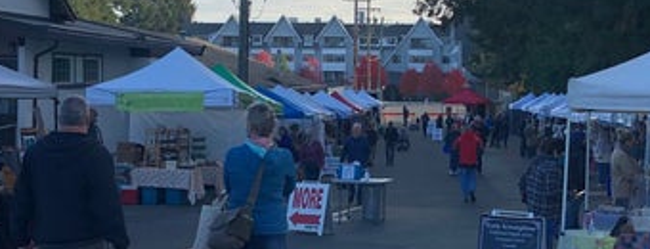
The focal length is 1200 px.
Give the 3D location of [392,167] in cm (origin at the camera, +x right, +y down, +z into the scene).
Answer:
(215, 136, 3813)

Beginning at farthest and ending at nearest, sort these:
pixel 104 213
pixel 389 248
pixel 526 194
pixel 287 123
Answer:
pixel 287 123, pixel 389 248, pixel 526 194, pixel 104 213

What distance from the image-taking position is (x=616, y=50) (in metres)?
24.9

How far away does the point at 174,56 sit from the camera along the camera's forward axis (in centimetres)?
2284

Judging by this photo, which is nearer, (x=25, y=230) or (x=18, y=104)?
(x=25, y=230)

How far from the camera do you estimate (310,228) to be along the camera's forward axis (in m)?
17.2

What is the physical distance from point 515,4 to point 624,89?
938 inches

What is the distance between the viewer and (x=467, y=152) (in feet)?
78.4

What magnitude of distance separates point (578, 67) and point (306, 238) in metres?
15.4

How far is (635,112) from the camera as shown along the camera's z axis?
1195 centimetres

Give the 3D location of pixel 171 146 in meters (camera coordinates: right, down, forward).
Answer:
(-3.19, 0.45, 24.85)

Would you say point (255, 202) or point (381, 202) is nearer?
point (255, 202)

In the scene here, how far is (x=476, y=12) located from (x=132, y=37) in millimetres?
12409

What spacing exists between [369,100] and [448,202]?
97.3 ft

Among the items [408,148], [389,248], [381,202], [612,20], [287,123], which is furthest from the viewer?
[408,148]

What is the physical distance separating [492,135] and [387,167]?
63.9 feet

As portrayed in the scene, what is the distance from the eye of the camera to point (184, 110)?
851 inches

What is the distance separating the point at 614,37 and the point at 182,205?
31.3ft

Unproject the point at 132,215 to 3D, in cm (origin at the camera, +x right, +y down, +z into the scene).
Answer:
(-321, 152, 2005)

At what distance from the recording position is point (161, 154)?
2404 cm

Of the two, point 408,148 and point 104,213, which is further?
point 408,148

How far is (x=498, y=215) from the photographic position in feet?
36.3

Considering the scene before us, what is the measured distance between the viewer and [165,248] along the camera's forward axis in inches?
599
